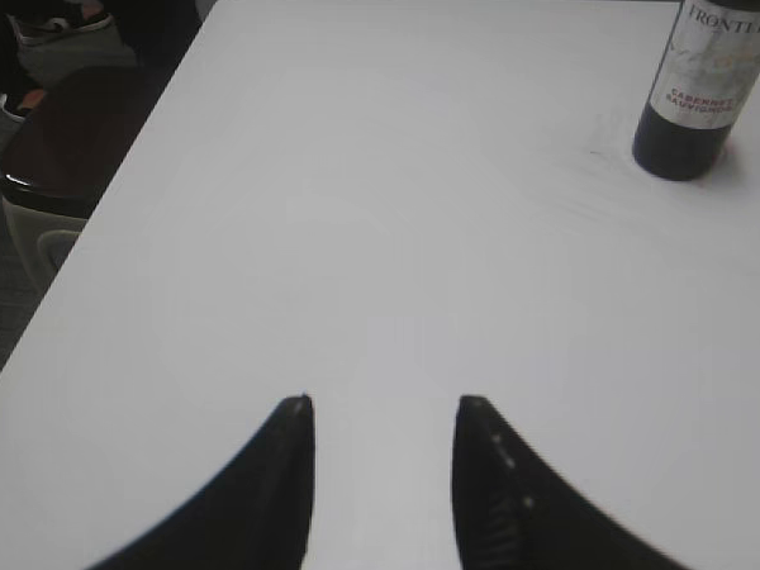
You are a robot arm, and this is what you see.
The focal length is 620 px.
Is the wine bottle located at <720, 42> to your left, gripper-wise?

No

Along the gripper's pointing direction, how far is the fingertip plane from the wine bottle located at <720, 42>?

0.295 m

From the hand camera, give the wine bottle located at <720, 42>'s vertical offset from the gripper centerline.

0.074 m up

